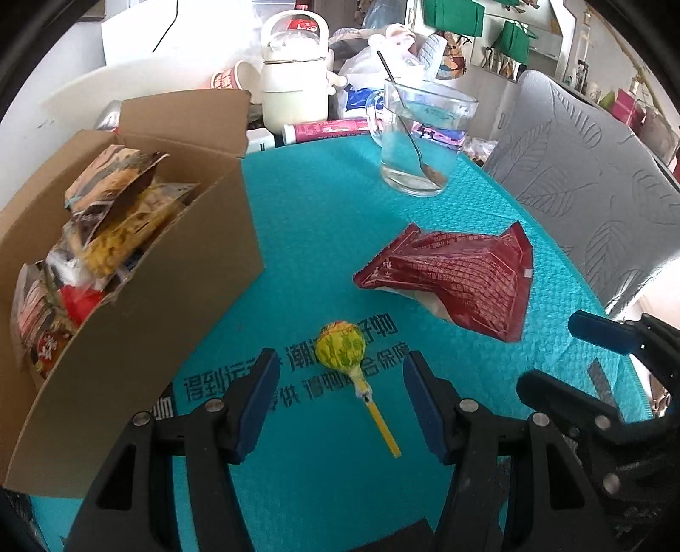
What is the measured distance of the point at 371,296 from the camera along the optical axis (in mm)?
170

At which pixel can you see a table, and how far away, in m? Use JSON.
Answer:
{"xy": [323, 221], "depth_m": 0.210}

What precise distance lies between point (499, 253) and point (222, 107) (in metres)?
0.170

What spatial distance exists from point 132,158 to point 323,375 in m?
0.166

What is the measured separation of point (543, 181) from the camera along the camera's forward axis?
0.327 meters

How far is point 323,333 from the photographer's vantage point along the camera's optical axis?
131mm

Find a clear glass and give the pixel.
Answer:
(421, 140)

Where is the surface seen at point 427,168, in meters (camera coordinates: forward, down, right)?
(0.215, -0.110, 0.083)

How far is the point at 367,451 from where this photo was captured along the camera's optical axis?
0.377 ft

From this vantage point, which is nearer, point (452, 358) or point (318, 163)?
point (452, 358)

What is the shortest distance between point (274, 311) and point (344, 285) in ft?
0.160

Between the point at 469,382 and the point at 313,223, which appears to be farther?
the point at 313,223

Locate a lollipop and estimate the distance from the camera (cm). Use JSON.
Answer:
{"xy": [342, 348], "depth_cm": 12.6}

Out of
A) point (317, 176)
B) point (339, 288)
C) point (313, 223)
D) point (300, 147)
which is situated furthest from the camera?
point (300, 147)

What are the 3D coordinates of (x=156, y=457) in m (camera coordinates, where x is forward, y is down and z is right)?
(0.049, 0.050, -0.053)

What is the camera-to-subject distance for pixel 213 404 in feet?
0.240

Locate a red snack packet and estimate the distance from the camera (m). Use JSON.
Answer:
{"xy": [459, 276], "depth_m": 0.119}

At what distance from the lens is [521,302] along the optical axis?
108mm

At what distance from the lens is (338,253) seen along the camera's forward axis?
0.625 ft

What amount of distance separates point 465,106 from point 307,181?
6.46 inches

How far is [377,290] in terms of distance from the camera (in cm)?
17.3

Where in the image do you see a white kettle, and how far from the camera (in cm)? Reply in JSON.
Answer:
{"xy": [293, 85], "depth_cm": 25.6}

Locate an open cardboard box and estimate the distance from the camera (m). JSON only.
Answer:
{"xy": [149, 323], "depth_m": 0.093}
